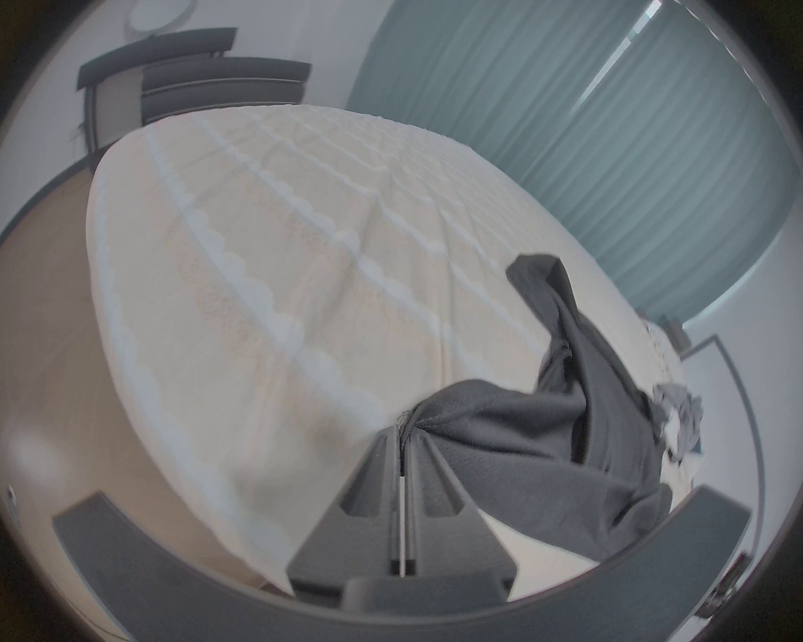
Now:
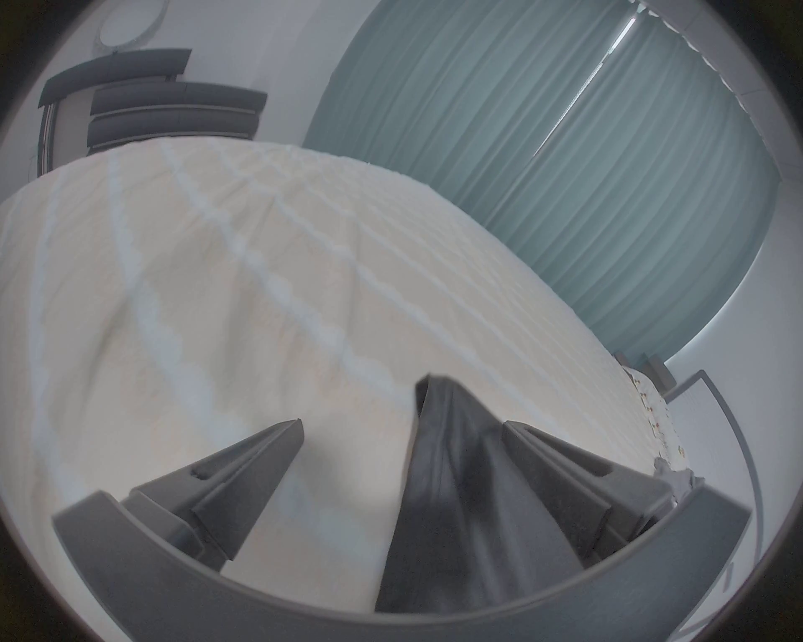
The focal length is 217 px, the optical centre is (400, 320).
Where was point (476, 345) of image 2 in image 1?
[512, 228]
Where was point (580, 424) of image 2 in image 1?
[578, 290]
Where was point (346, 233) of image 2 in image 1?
[444, 173]
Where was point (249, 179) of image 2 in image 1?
[384, 140]
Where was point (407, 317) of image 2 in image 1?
[481, 208]
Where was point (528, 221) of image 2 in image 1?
[558, 181]
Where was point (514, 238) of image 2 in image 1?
[545, 194]
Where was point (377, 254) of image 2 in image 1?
[460, 184]
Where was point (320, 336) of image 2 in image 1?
[456, 203]
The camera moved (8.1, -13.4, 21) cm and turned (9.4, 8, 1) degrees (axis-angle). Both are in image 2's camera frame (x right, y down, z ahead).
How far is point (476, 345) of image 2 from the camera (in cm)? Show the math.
Same point in image 1: (512, 228)
Lens distortion: too large to triangulate
Estimated depth: about 19.3 cm
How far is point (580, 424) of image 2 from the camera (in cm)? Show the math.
Same point in image 1: (578, 290)
Lens distortion: too large to triangulate
Estimated depth: about 20.6 cm
